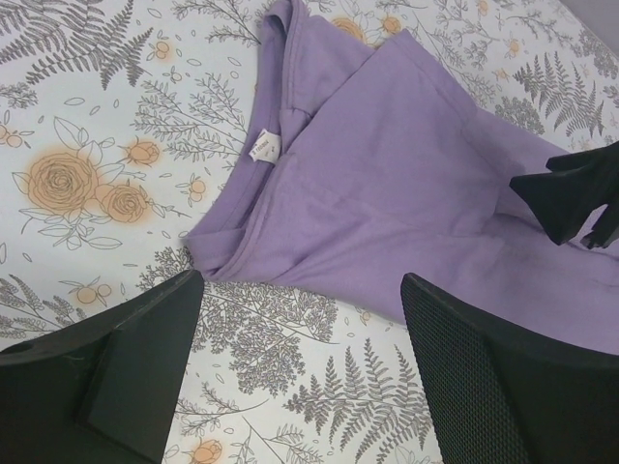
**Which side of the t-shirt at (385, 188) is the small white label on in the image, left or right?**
Left.

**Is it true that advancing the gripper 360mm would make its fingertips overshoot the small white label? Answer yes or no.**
Yes.

